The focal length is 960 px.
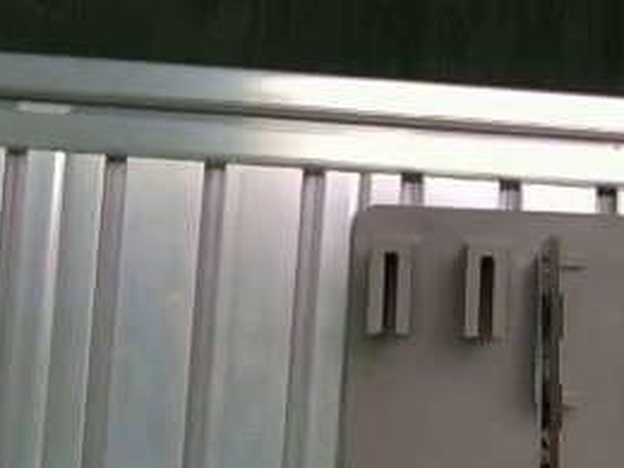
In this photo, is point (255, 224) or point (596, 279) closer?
point (596, 279)

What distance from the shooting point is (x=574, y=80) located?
1157mm

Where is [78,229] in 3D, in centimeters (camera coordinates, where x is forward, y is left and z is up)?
(39.9, 9.0, 0.2)

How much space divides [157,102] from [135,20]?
2.872 ft

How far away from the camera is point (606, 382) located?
0.360 meters

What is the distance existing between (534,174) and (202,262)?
13.7 cm

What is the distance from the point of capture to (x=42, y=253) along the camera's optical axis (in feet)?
1.313

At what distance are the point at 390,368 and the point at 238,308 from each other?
6.5cm

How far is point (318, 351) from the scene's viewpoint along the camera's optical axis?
384 millimetres

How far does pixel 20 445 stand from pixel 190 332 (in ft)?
0.262

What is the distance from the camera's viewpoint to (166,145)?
0.395 m

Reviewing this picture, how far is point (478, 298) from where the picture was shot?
34.9cm

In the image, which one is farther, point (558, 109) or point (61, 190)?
point (61, 190)

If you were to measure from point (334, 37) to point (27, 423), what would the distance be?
0.874 meters

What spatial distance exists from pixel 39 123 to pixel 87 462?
5.33 inches

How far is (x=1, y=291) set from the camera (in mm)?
404

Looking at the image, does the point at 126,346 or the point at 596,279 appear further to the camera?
the point at 126,346

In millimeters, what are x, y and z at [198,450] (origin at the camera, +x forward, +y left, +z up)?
(389, 44, -85)

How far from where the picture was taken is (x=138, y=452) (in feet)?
1.287

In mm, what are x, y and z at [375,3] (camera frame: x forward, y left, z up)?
(1195, -81, 287)

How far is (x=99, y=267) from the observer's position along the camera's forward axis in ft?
1.304
